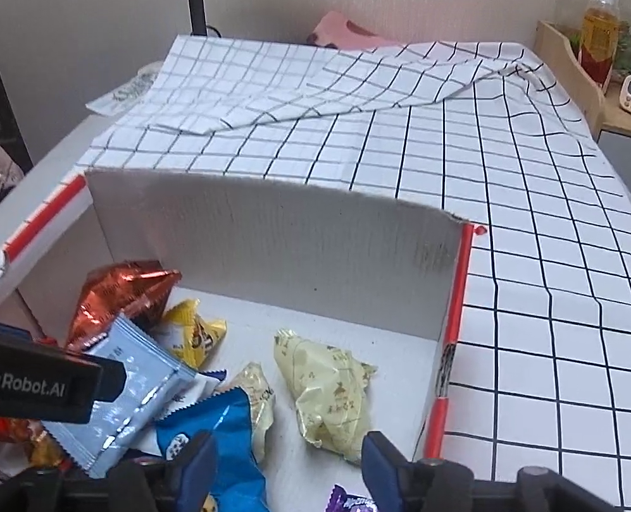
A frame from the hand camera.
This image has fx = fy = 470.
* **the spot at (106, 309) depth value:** 0.272 meters
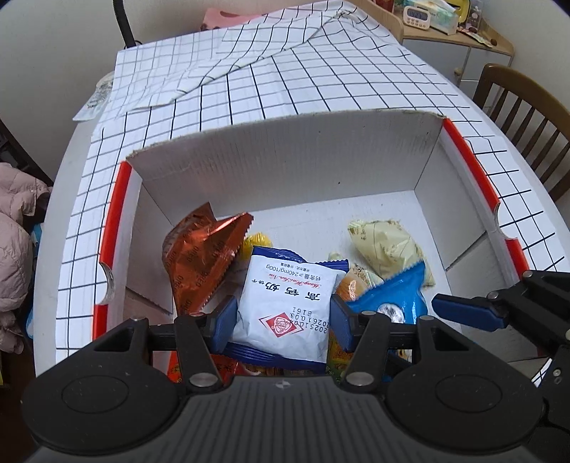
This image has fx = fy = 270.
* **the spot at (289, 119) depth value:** 0.186 meters
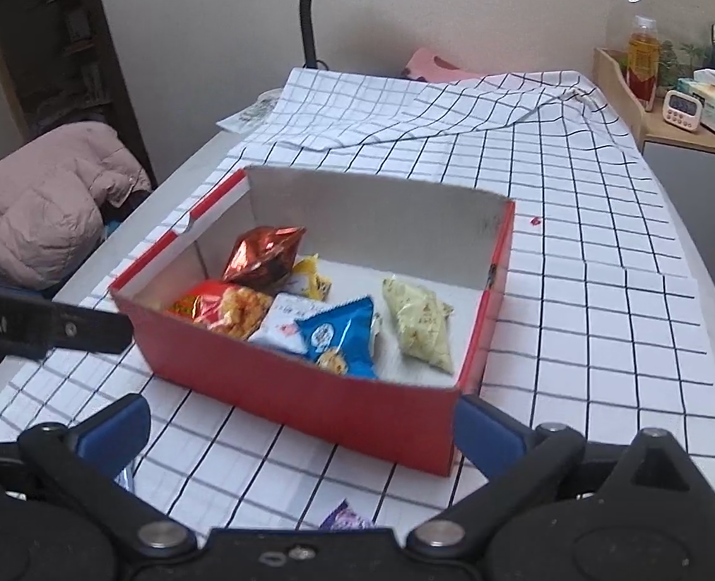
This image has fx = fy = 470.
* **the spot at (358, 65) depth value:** 1.037 meters
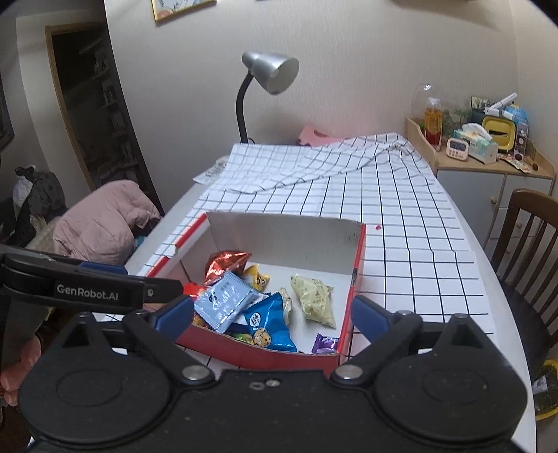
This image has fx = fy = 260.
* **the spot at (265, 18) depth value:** 0.729 meters
